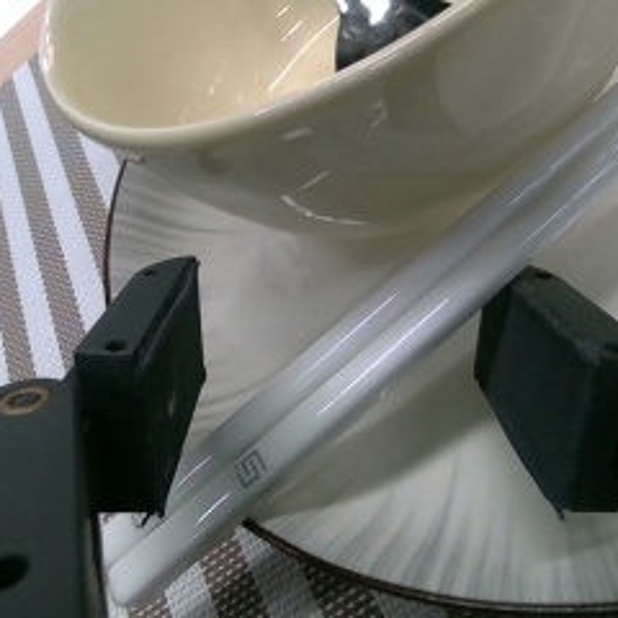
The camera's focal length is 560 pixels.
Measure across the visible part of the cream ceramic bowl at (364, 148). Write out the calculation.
Real span ~ 7.7 cm
Edge pixels: (68, 117), (570, 117)
Span in pixels = 570 - 68 = 502 px
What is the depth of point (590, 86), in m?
0.076
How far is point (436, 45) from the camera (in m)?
0.061
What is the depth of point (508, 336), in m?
0.082
